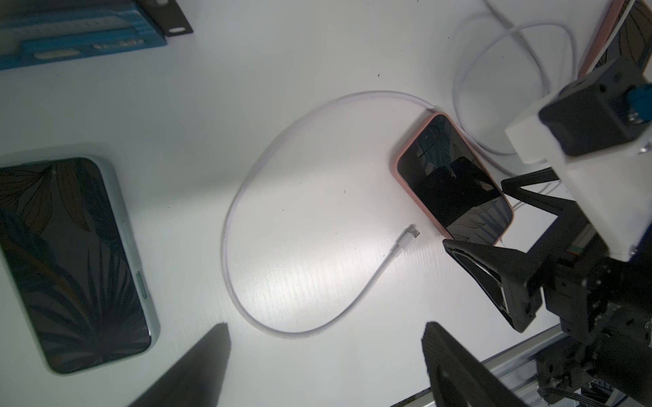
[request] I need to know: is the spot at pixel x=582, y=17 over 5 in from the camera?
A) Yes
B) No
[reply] A
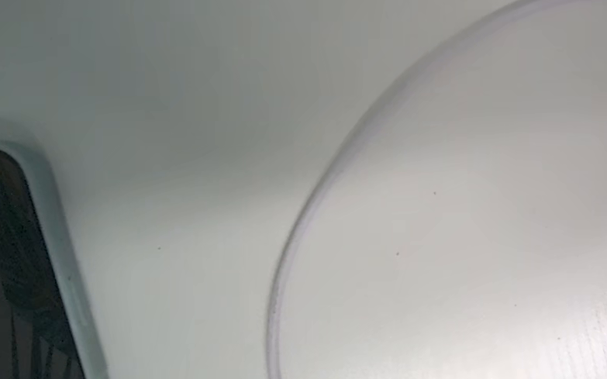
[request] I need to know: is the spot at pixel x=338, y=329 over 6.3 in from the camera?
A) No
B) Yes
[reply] B
